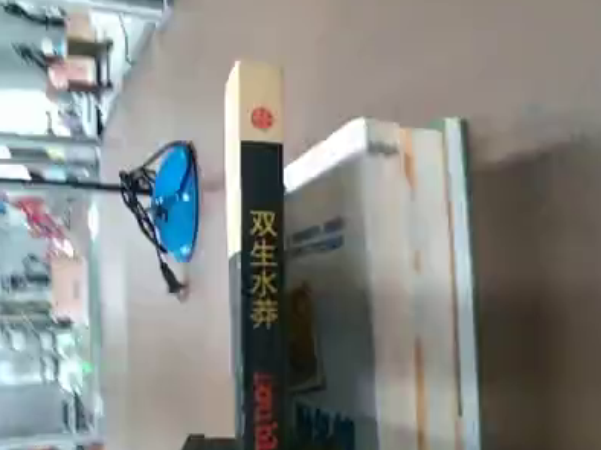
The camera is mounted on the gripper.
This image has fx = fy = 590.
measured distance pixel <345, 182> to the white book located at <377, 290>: 0.043 metres
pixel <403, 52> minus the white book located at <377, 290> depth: 0.074 metres
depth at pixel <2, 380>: 3.539 metres
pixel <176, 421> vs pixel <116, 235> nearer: pixel <176, 421>
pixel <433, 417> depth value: 0.204 metres
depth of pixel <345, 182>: 0.220 metres
